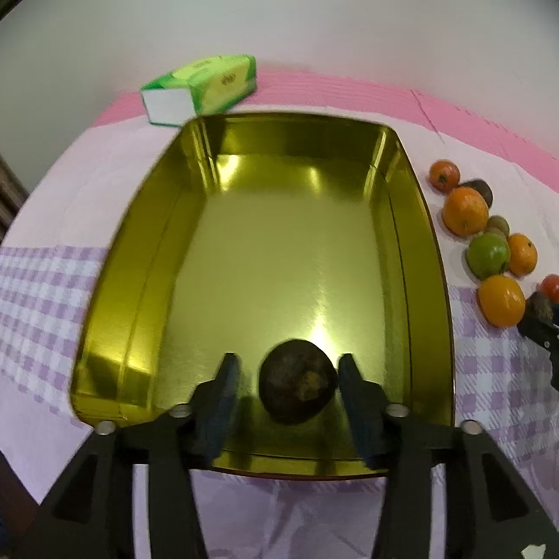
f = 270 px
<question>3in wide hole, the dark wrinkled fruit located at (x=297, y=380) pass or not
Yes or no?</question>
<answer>Yes.</answer>
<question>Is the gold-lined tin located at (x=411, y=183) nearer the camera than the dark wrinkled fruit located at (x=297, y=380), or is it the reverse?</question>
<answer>Going with the dark wrinkled fruit.</answer>
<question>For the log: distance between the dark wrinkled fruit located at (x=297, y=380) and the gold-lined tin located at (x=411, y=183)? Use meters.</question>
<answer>0.142m or so.</answer>
